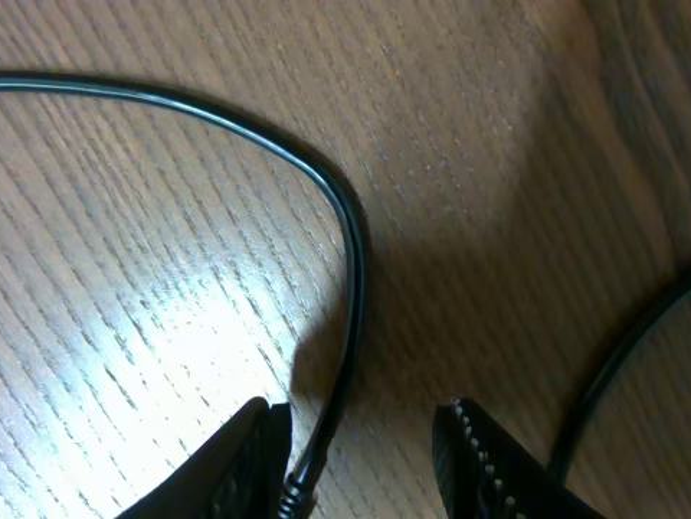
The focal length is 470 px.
Guess how far the spot at column 311, row 349 is from the lens. Give it in cm. Number only.
10.8
What is the direct line distance between the spot at column 527, row 98 and the spot at column 229, row 451, in cm? Number only.
8.9
From the camera, how far is the spot at column 573, row 364, in cm? Number only.
10.4
Between the spot at column 229, row 451 and the spot at column 169, row 271, what's closest to the camera?
spot at column 229, row 451
Give me the depth of the spot at column 77, row 120. Give it in cm. Number only.
10.5
In the actual world, the spot at column 573, row 364 is how far from the spot at column 77, row 120, in cm? Number only.
12.4
